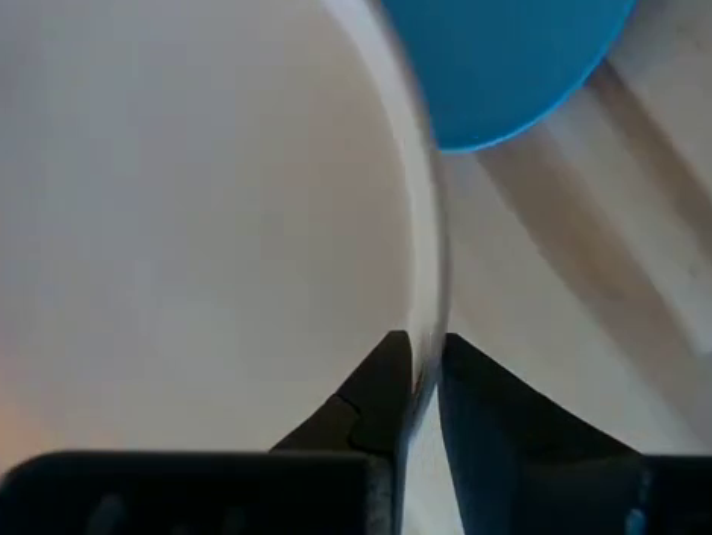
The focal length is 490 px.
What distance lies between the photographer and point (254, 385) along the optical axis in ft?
0.451

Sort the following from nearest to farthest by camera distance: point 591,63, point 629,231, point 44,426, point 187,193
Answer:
point 187,193 < point 44,426 < point 591,63 < point 629,231

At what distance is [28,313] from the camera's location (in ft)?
0.527

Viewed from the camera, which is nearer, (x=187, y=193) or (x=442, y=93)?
(x=187, y=193)

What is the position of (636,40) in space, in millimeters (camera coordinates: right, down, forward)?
(137, -111, 230)

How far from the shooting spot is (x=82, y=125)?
0.138 m

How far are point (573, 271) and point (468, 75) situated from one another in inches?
5.01

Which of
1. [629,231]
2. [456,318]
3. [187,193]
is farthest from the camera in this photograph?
[456,318]

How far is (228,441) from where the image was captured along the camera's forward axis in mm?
141

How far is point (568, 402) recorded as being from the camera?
29.8 centimetres

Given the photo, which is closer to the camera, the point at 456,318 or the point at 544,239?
the point at 544,239

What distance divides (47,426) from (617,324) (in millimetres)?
268

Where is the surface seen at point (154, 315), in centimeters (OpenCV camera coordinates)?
(-6.0, 1.4, 14.9)

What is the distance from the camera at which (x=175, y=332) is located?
14.7 cm

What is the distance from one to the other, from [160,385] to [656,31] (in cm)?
26.1

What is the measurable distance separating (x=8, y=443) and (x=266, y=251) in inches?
4.45

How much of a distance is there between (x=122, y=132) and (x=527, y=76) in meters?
0.201

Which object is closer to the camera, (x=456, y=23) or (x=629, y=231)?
(x=629, y=231)

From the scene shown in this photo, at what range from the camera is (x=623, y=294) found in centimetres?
26.2

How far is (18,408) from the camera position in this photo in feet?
0.537

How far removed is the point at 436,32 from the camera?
0.287 meters

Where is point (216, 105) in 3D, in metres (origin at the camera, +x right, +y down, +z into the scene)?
(-0.034, -0.039, 0.121)

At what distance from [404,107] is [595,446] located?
62 mm
